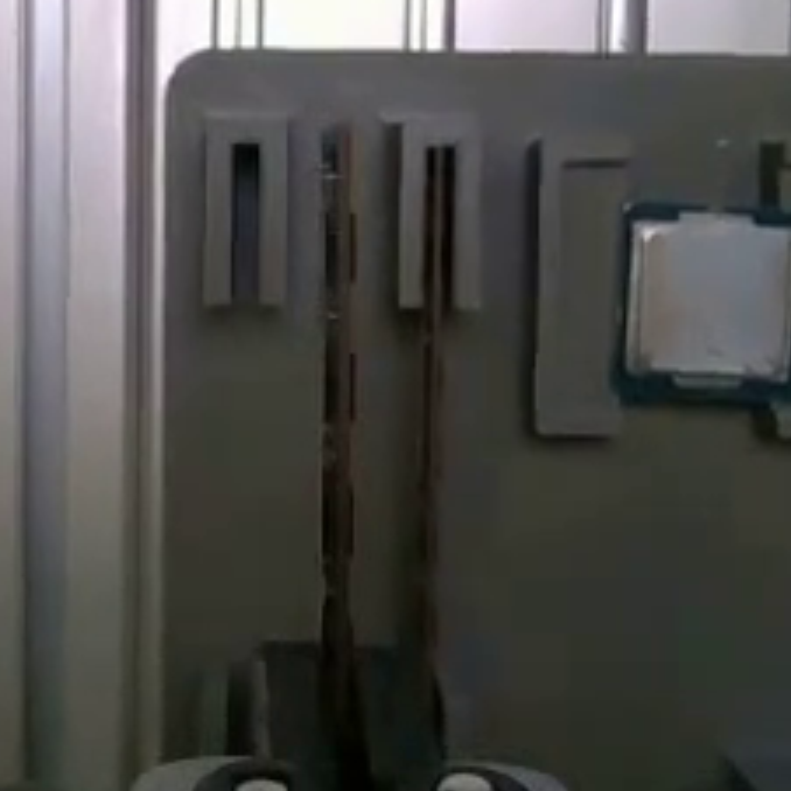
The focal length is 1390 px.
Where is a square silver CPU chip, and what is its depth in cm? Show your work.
Position in the image: (708, 313)
Opposite edges: (707, 401), (717, 212)
Apparent size = √((717 - 707)² + (401 - 212)²) = 189 px
Actual size ≈ 3.7 cm
Distance = focal length × actual size / apparent size = 1390 × 3.7 / 189 = 27.2 cm
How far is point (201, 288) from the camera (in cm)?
27.7
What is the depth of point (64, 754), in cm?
29.0
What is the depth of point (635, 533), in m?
0.279
